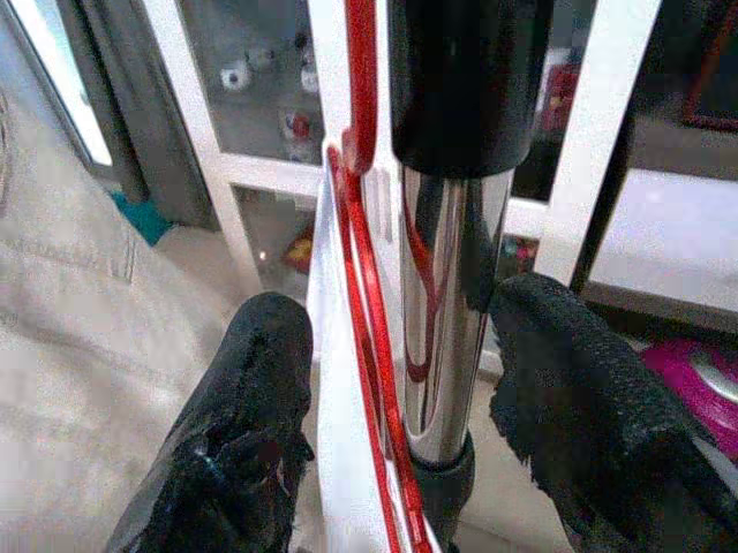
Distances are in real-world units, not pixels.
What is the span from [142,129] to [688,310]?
120.1cm

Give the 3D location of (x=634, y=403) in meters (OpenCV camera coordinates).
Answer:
(0.034, 0.017, 0.060)

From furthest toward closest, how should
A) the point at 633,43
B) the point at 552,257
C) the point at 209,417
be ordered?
the point at 552,257 > the point at 633,43 > the point at 209,417

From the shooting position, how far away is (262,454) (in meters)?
0.063

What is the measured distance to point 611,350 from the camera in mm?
70

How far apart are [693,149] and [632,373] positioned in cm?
63.8

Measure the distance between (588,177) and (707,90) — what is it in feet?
0.520

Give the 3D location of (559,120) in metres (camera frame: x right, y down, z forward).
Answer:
(0.250, -0.201, 0.614)

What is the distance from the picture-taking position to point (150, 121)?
1104 mm

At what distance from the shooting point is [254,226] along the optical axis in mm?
969

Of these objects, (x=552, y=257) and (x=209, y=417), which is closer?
(x=209, y=417)

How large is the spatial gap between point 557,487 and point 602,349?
23 mm

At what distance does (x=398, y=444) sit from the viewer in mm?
138

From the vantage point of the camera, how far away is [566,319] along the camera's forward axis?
0.263 ft

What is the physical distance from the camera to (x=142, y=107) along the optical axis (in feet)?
3.567

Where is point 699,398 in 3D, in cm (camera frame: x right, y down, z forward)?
(54.0, 21.0, 75.9)

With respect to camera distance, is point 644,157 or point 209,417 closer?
point 209,417

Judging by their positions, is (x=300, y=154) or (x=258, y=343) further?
(x=300, y=154)

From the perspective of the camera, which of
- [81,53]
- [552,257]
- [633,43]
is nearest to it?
[633,43]

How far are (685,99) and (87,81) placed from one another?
1203 mm

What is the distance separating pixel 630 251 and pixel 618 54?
28.3 centimetres

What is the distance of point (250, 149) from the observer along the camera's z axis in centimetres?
87.6

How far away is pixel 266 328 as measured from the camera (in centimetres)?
8.3
